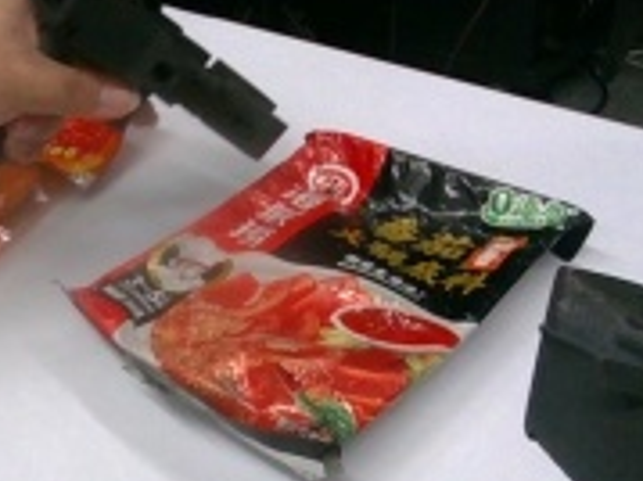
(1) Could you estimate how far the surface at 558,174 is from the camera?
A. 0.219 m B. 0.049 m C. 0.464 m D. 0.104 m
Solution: C
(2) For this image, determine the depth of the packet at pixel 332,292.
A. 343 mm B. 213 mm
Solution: A
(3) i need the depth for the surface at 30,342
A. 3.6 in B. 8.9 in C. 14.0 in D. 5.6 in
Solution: C
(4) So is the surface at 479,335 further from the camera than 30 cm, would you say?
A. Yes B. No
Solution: A
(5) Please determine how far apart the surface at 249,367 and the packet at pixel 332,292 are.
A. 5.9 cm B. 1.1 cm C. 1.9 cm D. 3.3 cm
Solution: A
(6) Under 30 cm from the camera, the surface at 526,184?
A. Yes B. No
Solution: B
